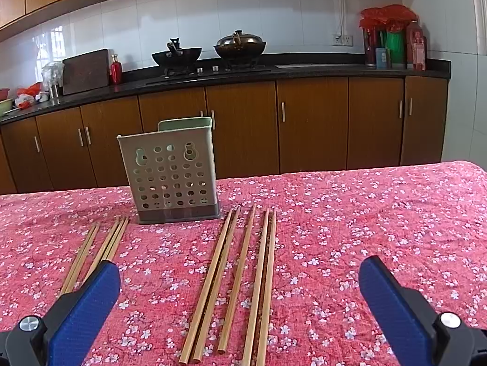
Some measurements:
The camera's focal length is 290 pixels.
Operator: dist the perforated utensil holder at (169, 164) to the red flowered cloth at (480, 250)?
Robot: 0.459 m
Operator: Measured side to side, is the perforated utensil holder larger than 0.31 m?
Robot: no
